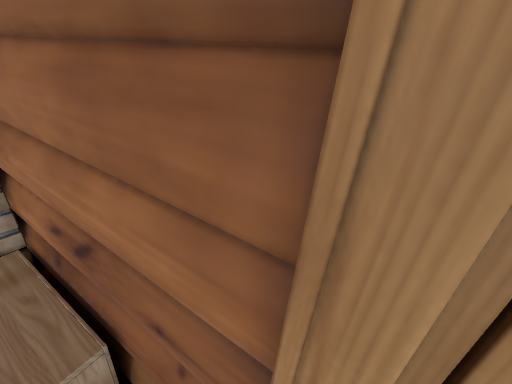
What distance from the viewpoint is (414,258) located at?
0.112m

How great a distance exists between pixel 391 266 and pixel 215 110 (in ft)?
0.476

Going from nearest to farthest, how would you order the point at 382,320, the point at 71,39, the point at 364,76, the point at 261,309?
the point at 364,76 < the point at 382,320 < the point at 261,309 < the point at 71,39

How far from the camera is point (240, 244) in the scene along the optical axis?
22.6 centimetres

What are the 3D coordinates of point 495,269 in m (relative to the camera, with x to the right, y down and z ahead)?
(0.121, 0.039, 0.121)

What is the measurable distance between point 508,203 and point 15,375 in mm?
698

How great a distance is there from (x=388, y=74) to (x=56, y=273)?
846 millimetres

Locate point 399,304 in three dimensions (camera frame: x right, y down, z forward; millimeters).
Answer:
(75, 59, 124)

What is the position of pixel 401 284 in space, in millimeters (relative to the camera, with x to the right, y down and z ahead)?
(73, 47, 120)

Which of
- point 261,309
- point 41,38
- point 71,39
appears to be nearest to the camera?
point 261,309

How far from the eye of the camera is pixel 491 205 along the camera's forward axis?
0.298 ft

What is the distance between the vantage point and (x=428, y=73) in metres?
0.088

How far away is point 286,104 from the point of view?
5.67 inches

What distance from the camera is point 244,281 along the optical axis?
0.733 ft

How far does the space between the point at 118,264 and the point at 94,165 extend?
6.97 inches

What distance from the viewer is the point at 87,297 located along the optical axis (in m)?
0.558

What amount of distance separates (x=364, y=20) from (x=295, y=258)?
152mm

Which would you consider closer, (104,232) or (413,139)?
(413,139)

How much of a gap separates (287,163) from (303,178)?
0.045 feet

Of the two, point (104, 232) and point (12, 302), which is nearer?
point (104, 232)

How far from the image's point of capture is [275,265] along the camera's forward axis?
0.683ft

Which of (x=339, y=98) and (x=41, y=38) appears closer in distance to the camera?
(x=339, y=98)

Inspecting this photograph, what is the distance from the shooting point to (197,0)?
0.155 m
